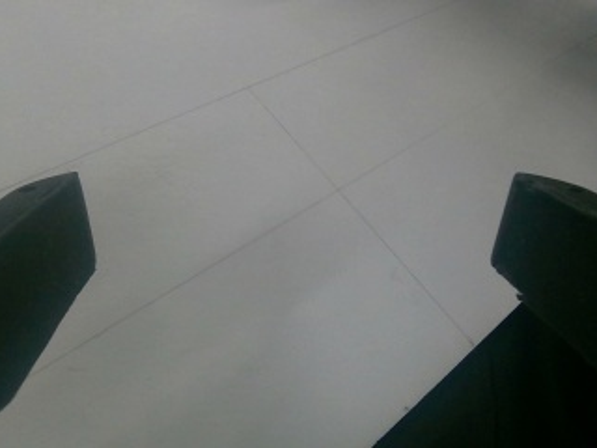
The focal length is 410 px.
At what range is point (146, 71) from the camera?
0.25 m

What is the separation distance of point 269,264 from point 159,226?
0.06 metres

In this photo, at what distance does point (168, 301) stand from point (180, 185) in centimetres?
6.6

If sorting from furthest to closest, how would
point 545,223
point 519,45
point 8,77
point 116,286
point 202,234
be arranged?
1. point 519,45
2. point 8,77
3. point 202,234
4. point 116,286
5. point 545,223

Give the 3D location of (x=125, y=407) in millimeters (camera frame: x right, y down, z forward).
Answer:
(-73, 77, 164)

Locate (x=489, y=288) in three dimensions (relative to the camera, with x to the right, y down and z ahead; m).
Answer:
(0.104, 0.035, 0.229)

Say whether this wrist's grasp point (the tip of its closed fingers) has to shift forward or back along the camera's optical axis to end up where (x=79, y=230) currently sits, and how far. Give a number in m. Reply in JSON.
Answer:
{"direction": "back", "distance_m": 0.028}

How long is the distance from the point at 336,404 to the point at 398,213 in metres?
0.11

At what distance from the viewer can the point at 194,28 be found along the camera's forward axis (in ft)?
0.92

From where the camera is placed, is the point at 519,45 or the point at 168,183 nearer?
the point at 168,183

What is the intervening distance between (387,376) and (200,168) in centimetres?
14.5

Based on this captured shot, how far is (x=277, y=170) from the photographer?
0.24 meters

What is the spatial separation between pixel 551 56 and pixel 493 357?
0.27 m

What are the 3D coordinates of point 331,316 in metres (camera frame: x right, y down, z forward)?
(0.015, 0.046, 0.202)

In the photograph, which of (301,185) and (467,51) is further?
(467,51)

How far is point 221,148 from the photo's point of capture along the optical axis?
0.24 m

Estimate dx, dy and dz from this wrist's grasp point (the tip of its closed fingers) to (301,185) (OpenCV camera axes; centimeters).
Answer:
(0.5, -1.8, 12.8)

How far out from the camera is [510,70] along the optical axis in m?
0.33

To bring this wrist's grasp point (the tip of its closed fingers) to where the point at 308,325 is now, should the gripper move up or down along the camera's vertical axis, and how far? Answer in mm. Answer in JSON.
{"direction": "down", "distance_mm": 54}

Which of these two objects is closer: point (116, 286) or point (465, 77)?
point (116, 286)

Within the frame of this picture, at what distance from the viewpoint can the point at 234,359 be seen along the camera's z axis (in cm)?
18.2

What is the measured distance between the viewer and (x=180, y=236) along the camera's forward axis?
8.05 inches

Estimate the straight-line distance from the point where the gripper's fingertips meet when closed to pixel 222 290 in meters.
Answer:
0.10

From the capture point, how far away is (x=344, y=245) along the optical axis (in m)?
0.22

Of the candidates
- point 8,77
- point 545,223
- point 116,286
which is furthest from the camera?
point 8,77

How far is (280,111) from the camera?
259 millimetres

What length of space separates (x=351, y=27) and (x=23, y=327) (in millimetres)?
312
